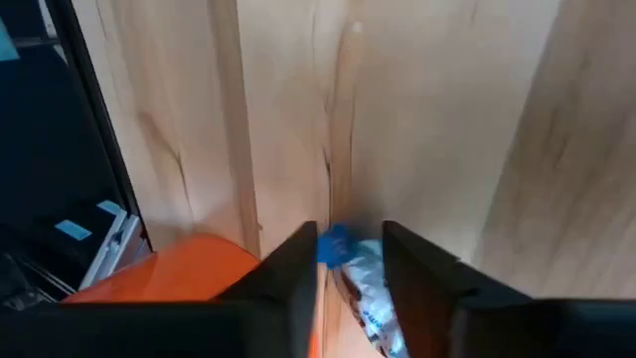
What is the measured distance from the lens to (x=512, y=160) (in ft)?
0.280

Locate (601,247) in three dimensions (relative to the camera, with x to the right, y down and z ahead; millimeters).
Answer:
(73, 18, 84)

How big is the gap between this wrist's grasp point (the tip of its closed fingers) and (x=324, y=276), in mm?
43

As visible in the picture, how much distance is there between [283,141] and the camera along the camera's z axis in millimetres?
120

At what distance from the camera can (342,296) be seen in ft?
0.447

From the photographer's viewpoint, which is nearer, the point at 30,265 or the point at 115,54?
the point at 115,54

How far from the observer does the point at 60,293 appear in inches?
12.21

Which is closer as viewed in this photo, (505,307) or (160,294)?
(505,307)

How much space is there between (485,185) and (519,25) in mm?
41

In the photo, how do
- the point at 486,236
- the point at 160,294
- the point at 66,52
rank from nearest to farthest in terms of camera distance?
the point at 486,236, the point at 160,294, the point at 66,52

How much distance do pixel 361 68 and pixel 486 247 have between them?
6.7cm

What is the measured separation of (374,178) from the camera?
0.108m

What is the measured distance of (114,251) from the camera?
0.205 metres

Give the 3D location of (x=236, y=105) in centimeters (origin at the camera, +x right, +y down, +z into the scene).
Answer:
(-3.4, -2.8, 12.3)

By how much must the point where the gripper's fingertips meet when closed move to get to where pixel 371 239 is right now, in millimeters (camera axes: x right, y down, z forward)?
(7, 4, 11)

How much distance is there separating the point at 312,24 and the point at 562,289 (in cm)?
10.8

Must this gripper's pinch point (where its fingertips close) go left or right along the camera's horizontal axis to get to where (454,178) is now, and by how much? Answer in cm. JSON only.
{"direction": "right", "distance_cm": 2.8}

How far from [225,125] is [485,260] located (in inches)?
4.21

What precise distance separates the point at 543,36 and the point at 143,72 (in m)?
0.146

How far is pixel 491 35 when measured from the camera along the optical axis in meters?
0.075

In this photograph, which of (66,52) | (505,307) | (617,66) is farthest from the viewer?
(66,52)

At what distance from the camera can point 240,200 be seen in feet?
0.483

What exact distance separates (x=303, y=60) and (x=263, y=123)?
0.030 metres

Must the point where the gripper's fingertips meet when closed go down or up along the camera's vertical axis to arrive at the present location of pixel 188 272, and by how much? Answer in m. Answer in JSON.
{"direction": "down", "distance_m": 0.022}

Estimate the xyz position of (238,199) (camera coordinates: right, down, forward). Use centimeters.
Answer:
(-3.9, 0.9, 14.8)

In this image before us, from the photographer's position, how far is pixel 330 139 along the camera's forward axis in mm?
110
